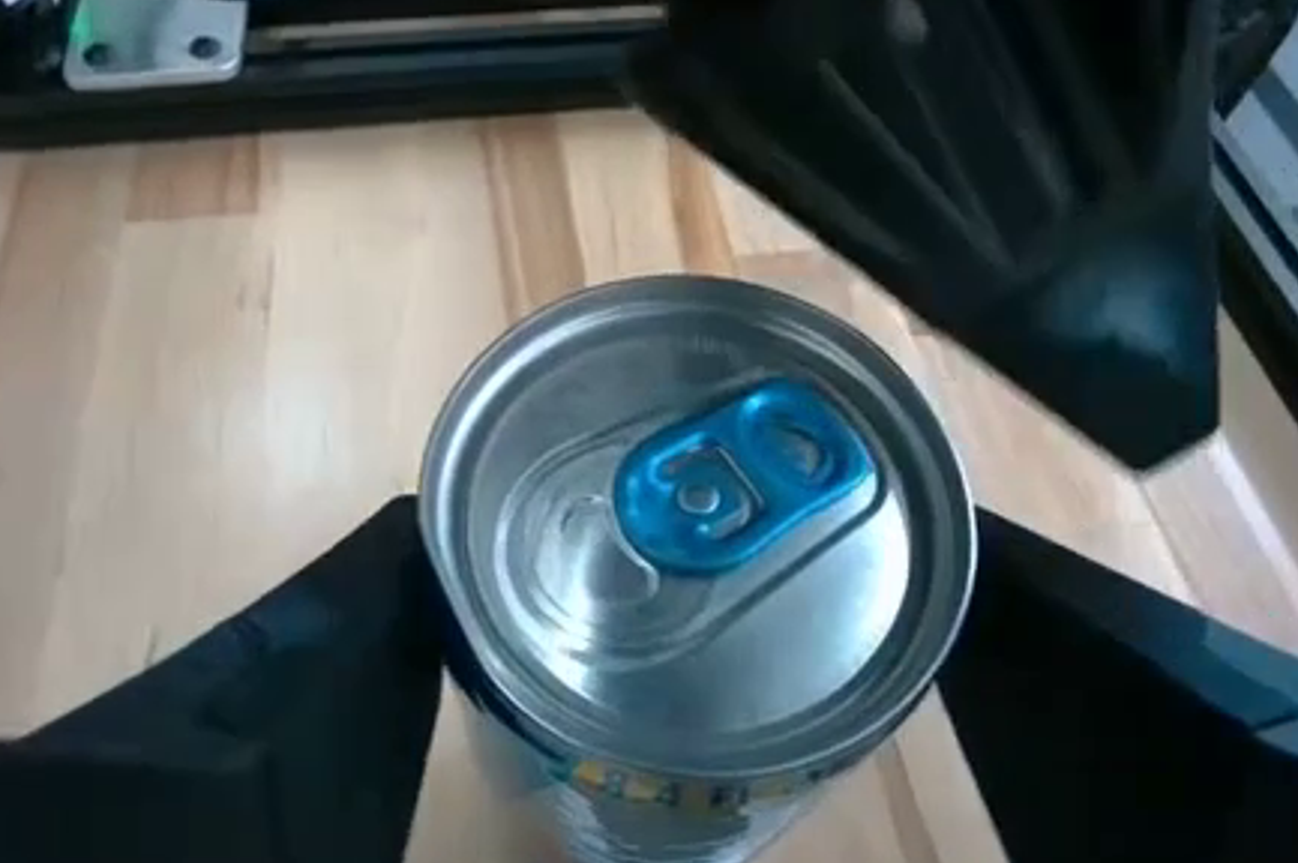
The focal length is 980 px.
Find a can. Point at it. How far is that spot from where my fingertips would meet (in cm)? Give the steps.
Where the fingertips would meet: pixel (712, 551), depth ~ 10.9 cm
Can: pixel (696, 507), depth ~ 9.2 cm
Ahead = object depth - fingertip depth = 9.2 - 10.9 = -1.7 cm
Right of the fingertips ~ -0.3 cm
Down from the fingertips ~ -0.7 cm
Straight-line distance = sqrt(ahead**2 + right**2 + down**2) = sqrt((-1.7)**2 + (-0.3)**2 + (-0.7)**2) = 1.9 cm
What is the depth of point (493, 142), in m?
0.31
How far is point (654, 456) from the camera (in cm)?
9.4
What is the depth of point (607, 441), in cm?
9.7
